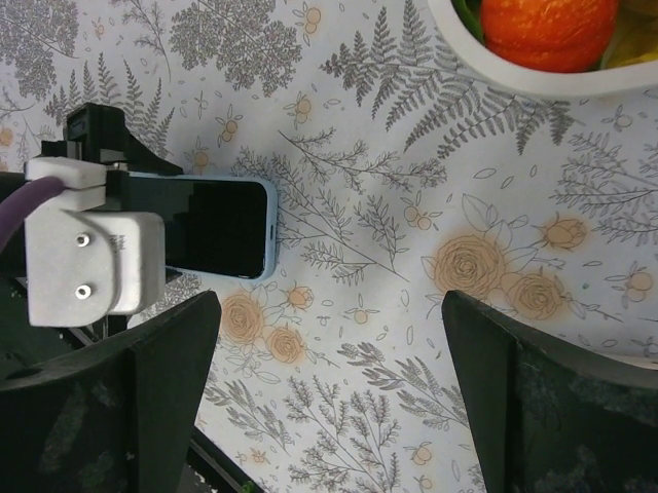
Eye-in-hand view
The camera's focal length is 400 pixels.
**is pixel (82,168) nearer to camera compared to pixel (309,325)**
yes

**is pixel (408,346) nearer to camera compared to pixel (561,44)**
no

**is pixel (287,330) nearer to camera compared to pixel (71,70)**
yes

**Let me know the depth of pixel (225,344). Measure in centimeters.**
31.8 centimetres

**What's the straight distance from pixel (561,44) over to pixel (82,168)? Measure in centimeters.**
19.3 centimetres

